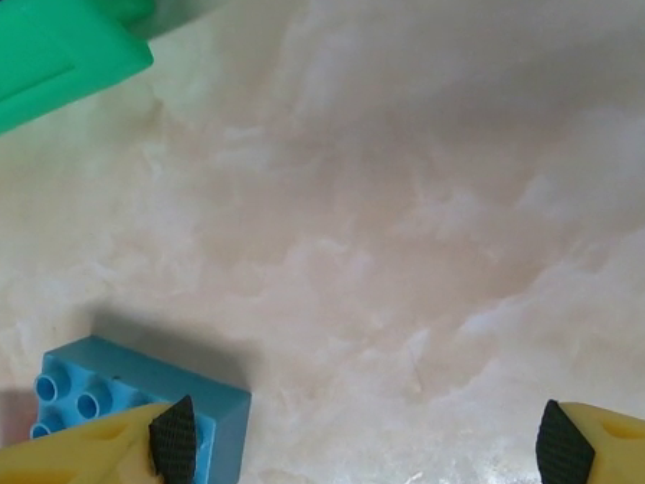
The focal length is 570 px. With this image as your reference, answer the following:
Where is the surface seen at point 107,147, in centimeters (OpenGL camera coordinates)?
(-6.9, 3.1, -18.6)

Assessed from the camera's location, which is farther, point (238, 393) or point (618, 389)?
point (238, 393)

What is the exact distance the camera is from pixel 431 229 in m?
0.148

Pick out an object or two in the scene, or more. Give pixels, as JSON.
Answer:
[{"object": "blue brick", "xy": [138, 406]}]

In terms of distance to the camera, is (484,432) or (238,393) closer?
(484,432)

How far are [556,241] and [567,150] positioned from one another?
0.022m

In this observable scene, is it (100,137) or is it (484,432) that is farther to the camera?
(100,137)

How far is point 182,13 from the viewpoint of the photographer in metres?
0.169

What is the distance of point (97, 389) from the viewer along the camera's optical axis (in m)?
0.172

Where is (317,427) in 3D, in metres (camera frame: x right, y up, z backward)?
(-0.001, -0.054, -0.169)

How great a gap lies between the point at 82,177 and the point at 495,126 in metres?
0.134

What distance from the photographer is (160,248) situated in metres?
0.183

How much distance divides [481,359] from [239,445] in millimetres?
80

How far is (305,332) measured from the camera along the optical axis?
6.55 inches

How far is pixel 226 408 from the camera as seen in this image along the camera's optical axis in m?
0.168

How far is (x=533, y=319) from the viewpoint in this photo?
0.140 metres

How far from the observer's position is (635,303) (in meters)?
0.130

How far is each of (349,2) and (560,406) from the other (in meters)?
0.113
